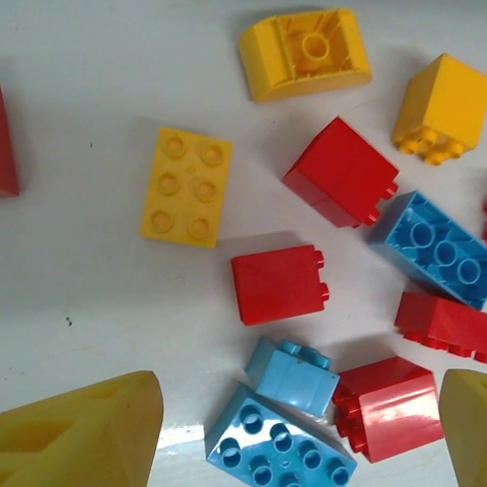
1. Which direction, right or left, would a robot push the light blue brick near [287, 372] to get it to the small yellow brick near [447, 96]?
right
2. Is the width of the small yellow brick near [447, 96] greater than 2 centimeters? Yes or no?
yes
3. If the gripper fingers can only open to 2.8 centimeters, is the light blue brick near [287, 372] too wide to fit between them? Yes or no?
yes
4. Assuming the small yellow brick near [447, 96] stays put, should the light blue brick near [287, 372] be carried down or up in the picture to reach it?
up
